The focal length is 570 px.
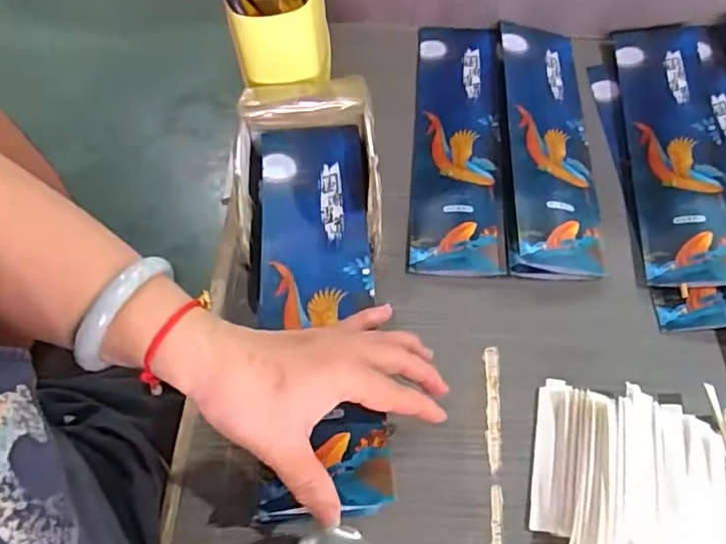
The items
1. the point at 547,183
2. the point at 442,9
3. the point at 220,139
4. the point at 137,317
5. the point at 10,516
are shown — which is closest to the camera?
the point at 10,516

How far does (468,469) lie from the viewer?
370 millimetres

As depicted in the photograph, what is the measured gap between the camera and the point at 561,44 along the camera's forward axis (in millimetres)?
549

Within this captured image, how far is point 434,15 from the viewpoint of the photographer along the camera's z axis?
56.2 centimetres

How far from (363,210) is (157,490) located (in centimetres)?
22.8

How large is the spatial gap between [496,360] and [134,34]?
165.8 centimetres

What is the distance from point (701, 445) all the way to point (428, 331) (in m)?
0.191

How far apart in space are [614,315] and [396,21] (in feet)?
1.169

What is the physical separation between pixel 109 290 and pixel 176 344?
0.044 metres

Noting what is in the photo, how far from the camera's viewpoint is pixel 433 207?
45.8 cm

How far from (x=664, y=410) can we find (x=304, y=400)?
23.2cm

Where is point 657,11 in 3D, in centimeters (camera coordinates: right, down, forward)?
(27.9, -24.8, 51.9)

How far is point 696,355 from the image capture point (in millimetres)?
396

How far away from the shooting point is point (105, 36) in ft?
5.664

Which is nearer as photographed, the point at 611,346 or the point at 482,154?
the point at 611,346

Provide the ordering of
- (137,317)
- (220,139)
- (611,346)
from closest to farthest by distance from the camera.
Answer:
(137,317) < (611,346) < (220,139)

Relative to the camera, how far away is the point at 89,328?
30.4 centimetres

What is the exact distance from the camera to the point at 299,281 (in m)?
0.400

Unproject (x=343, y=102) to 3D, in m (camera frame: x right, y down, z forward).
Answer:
(-0.014, -0.130, 0.442)

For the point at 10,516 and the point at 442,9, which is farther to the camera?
the point at 442,9

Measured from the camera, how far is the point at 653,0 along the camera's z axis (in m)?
0.509

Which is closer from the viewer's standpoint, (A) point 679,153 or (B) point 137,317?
(B) point 137,317

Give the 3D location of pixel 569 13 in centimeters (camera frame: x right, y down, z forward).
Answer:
(19.9, -25.0, 53.5)
